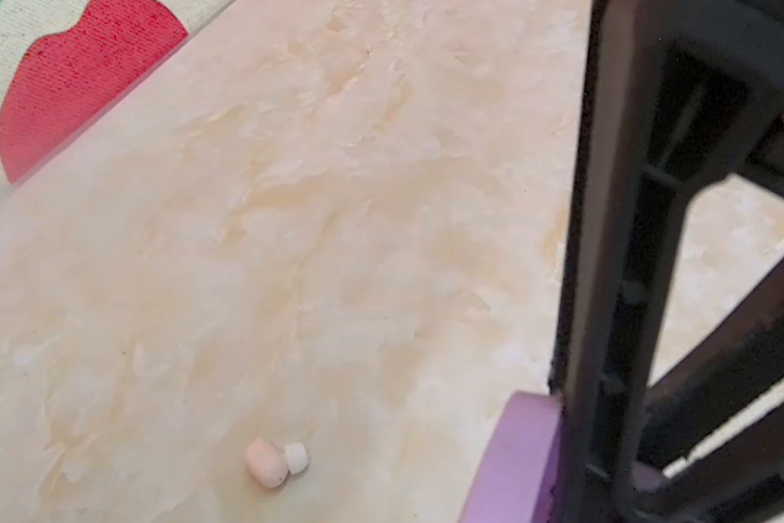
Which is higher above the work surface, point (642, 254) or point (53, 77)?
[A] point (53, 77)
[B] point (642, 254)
B

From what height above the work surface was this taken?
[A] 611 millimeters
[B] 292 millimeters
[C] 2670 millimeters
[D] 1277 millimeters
B

